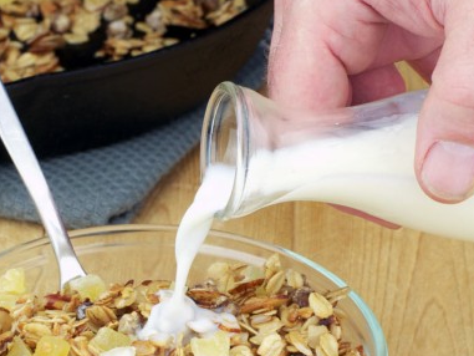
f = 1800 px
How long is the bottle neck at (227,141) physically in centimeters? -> 4.1
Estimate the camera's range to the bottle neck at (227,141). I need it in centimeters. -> 55.5
